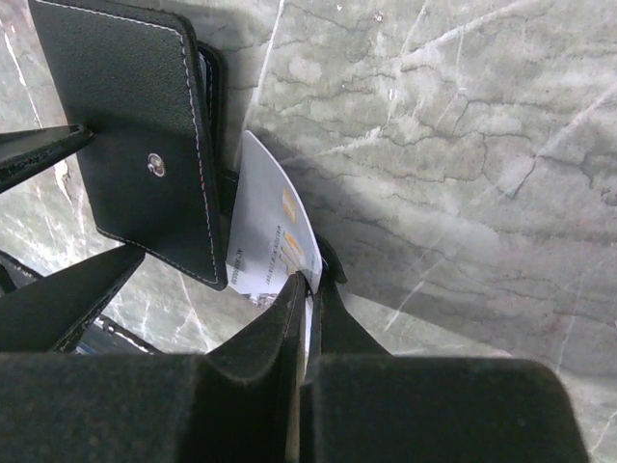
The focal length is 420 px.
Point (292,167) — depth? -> approximately 13.6 cm
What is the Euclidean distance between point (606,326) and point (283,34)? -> approximately 11.6 cm
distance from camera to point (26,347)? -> approximately 15.8 cm
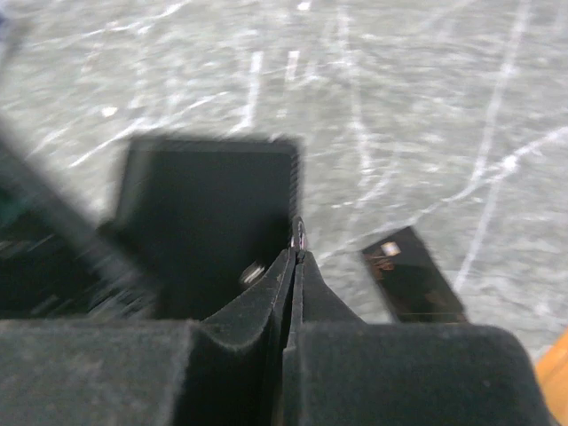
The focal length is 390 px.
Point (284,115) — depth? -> approximately 39.7 cm
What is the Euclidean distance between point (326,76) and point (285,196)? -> approximately 30.6 cm
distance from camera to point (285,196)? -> approximately 14.6 cm
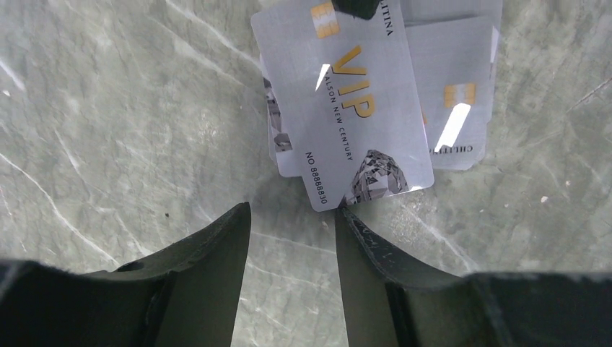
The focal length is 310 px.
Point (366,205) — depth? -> approximately 15.0 cm
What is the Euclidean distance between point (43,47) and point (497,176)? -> approximately 21.5 cm
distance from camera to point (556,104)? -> approximately 12.3 cm
